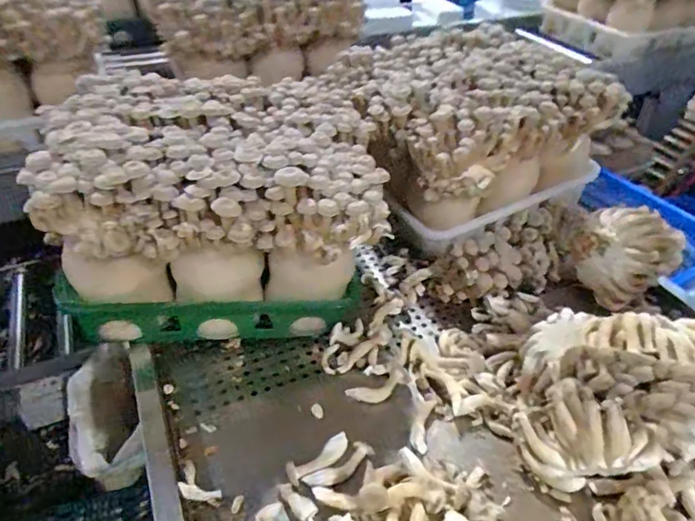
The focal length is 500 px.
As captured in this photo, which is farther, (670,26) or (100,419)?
(670,26)

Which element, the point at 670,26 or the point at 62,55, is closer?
the point at 62,55

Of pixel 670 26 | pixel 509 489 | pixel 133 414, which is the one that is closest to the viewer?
pixel 509 489

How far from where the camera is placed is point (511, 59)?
3.369 ft

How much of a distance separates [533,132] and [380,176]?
0.330 m

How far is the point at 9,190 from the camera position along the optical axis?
1037 millimetres

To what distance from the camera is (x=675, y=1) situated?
1662mm

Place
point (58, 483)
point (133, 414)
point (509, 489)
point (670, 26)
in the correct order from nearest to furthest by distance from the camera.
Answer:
point (509, 489), point (133, 414), point (58, 483), point (670, 26)

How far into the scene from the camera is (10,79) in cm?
102.6

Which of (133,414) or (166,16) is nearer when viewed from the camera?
(166,16)

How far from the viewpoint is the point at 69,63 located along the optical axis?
3.339 feet

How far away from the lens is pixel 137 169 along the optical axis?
0.619m

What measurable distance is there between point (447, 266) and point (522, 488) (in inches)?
14.63

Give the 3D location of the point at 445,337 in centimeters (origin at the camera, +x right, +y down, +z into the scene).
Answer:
(16.0, 12.6, 82.2)

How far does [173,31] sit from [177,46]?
38 mm

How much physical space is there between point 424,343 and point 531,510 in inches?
11.11

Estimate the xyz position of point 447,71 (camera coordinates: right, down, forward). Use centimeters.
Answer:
(20.3, -38.3, 101.1)

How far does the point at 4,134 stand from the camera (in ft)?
3.439

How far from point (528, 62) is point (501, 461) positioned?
0.787 m

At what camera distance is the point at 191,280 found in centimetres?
79.5

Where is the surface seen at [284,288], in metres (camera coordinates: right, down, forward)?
(-0.102, 0.045, 0.816)

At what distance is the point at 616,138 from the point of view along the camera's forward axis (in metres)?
2.316

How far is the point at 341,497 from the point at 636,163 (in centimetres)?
243.0
